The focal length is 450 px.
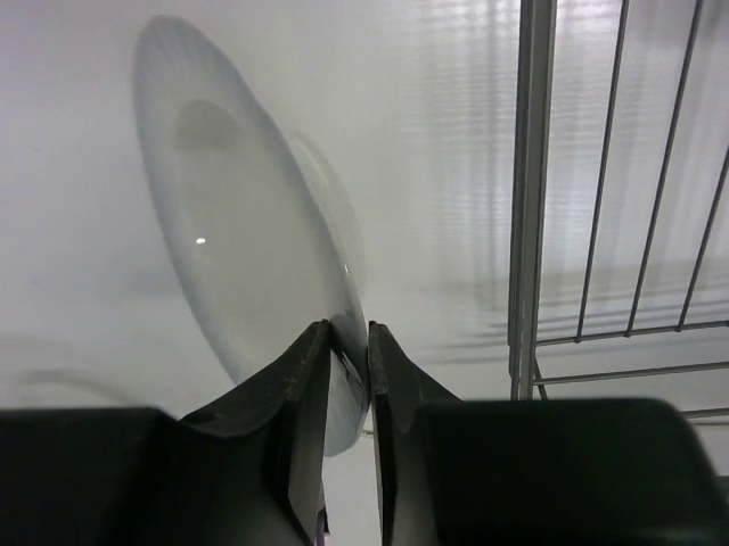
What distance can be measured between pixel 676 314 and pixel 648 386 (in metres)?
0.064

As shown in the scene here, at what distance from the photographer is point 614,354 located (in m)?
0.307

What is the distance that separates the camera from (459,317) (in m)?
0.292

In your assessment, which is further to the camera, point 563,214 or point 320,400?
point 563,214

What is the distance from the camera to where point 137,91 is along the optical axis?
0.214 meters

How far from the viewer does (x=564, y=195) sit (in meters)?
0.249

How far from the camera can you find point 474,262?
0.891 ft

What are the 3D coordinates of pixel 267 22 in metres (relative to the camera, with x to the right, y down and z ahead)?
(-0.048, -0.118, 0.207)

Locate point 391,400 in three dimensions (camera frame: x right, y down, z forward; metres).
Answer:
(0.004, 0.023, 0.079)

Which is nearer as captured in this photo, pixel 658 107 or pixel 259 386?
pixel 259 386

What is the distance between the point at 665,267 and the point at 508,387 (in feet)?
0.422

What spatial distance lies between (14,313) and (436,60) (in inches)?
11.88

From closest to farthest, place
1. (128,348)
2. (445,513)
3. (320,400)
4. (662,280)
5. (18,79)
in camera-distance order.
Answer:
(445,513), (320,400), (18,79), (662,280), (128,348)

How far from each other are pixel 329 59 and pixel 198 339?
0.632 ft

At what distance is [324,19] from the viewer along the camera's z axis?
20.7 centimetres

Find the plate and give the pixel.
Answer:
(245, 262)

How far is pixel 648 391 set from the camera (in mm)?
326

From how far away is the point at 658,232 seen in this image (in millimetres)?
260
